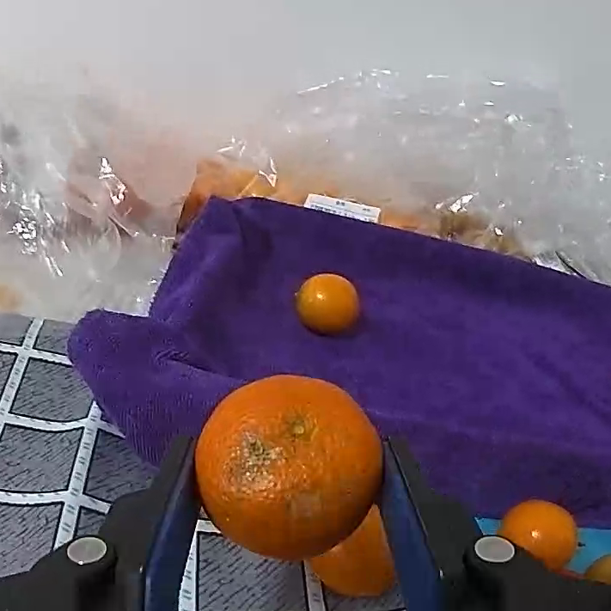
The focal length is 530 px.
(1) To make the large orange located at [290, 456]'s bounding box enclose the smooth orange located at [538, 527] as well, do you extend it on the left or right side?
Solution: right
(2) If the smooth orange located at [538, 527] were pulled directly toward the large orange located at [290, 456], would it move to the left or right in the image?
Solution: left
